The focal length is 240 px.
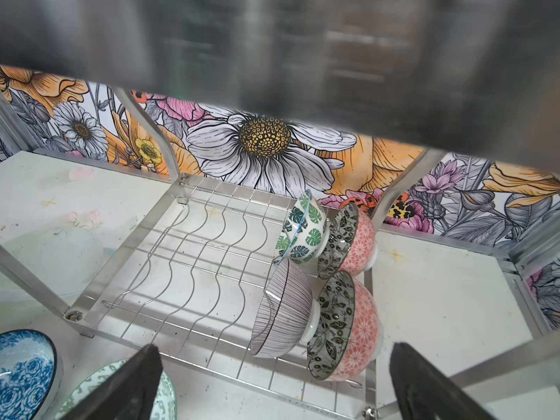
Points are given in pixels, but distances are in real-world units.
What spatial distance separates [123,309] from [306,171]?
0.391 m

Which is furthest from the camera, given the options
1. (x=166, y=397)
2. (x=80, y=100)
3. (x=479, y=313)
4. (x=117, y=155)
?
(x=117, y=155)

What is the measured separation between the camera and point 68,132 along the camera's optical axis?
0.573m

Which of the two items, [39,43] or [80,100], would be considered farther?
[80,100]

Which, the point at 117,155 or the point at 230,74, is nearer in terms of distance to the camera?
the point at 230,74

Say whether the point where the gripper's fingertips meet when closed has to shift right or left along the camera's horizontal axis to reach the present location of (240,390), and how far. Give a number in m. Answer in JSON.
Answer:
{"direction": "left", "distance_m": 0.048}

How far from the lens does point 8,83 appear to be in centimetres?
51.6

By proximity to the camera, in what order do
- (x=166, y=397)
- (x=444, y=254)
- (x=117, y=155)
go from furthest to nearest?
1. (x=117, y=155)
2. (x=444, y=254)
3. (x=166, y=397)

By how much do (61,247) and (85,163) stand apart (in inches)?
10.68

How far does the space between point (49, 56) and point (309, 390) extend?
360mm

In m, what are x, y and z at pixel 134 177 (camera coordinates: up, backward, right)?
(0.070, -0.546, -0.341)

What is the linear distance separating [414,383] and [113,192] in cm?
60.2

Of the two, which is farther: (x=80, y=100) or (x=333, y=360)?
(x=80, y=100)

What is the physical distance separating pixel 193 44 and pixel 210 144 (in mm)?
477

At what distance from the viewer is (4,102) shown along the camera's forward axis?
1.796 ft

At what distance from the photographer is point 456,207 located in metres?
0.477

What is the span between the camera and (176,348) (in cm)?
31.2

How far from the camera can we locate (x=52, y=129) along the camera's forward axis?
0.578 m

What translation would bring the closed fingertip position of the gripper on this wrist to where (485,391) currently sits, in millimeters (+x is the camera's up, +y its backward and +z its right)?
(-39, -37, 118)

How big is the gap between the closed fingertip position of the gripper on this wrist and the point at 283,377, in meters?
0.259

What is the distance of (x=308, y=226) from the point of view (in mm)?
318

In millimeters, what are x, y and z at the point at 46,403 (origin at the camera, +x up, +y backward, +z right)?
(-184, -224, -239)

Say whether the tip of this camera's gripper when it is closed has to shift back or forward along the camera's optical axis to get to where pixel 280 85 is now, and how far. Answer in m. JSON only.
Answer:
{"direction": "back", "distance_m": 0.037}

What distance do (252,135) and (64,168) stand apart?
1.507ft

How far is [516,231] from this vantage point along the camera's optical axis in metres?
0.482

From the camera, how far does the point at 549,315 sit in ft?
1.445

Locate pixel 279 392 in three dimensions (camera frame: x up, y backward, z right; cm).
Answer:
(-21.9, -29.0, -0.1)
